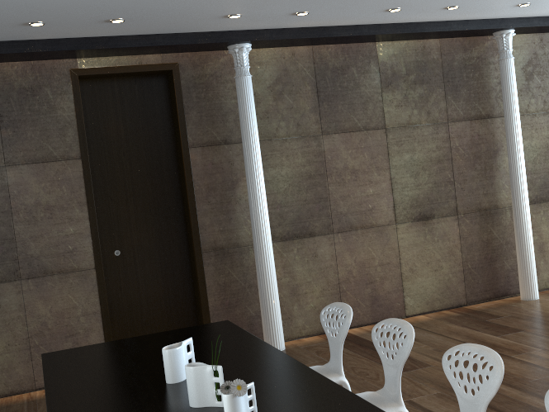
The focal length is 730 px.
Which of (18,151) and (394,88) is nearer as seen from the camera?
(18,151)

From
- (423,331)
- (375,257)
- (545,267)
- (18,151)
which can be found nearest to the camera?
(18,151)

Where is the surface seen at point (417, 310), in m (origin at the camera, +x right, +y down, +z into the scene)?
(1.52, 1.11, 7.73)

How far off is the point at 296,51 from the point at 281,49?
156 millimetres

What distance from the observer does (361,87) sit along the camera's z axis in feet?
24.7

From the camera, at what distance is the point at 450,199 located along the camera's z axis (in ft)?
25.8

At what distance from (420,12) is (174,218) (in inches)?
119

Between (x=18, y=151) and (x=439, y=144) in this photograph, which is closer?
(x=18, y=151)

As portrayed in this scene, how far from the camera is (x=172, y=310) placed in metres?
7.14

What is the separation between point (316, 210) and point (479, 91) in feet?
7.58

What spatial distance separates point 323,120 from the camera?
738 cm

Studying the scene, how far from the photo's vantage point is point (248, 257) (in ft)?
23.4

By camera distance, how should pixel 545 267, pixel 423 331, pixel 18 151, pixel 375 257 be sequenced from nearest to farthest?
pixel 18 151 → pixel 423 331 → pixel 375 257 → pixel 545 267

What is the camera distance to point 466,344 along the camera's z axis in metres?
3.21

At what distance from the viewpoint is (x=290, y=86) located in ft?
23.8

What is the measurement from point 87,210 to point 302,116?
7.47ft

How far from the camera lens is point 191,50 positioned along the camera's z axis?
6.84 metres

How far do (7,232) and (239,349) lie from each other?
10.7 feet

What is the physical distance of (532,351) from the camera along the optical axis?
5897 mm

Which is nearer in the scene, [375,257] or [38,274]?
[38,274]

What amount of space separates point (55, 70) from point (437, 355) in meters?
4.15

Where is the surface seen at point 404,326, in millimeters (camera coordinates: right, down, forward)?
(663, 616, 3726)

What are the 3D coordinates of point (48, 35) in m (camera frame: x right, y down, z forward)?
(-1.84, -1.39, 6.01)
